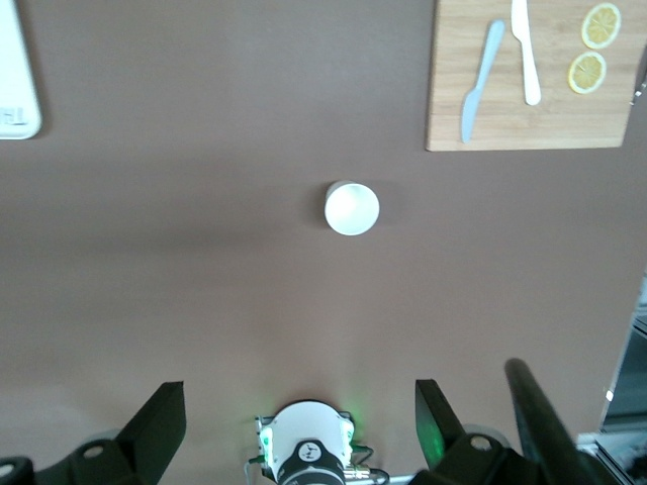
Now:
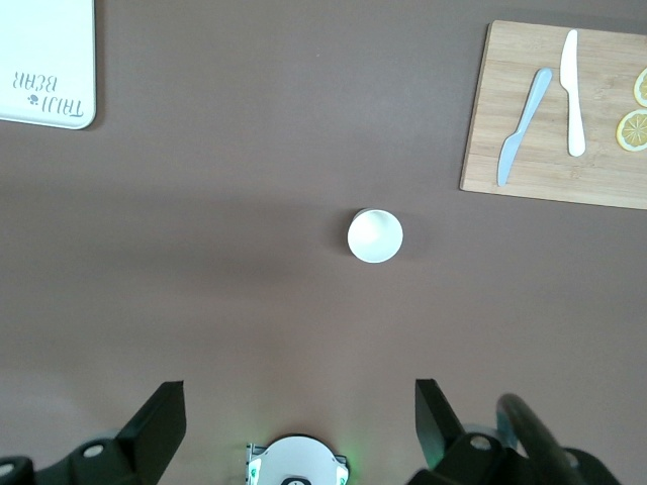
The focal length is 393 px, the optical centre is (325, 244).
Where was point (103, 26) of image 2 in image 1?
[29, 21]
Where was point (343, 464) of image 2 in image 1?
[347, 418]
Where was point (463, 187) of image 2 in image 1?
[429, 148]
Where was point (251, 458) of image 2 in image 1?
[261, 428]
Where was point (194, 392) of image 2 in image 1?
[197, 379]
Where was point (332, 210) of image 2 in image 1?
[305, 187]
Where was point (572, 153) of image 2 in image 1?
[529, 102]
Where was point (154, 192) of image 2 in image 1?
[121, 193]
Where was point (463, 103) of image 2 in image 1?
[421, 64]
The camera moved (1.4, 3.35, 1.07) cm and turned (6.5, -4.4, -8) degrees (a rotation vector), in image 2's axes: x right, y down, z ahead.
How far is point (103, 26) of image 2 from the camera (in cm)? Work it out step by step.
Match in image 1: (29, 21)
Lens distortion: small
With the camera's turn undone = (29, 21) rotated by (-6.5, 4.4, 8) degrees = (116, 53)
Shift in y = 53 - 26 = 27 px
Pixels from centre = 53 - 244 = -191 px
Depth = (focal length · move down - pixels from centre · move ahead) / shift = (393 · 3.35 - (-191) · 1.07) / 27 = (1316.55 - (-204.37)) / 27 = 1520.92 / 27 = 56.3 cm
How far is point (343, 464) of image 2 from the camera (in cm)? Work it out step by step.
Match in image 1: (347, 418)
Lens distortion: small
With the camera's turn undone = (347, 418) rotated by (-6.5, 4.4, 8) degrees = (350, 479)
Shift in y = 479 - 464 = 15 px
Pixels from centre = 479 - 244 = 235 px
Depth = (focal length · move down - pixels from centre · move ahead) / shift = (393 · 3.35 - 235 · 1.07) / 15 = (1316.55 - 251.45) / 15 = 1065.1 / 15 = 71.0 cm
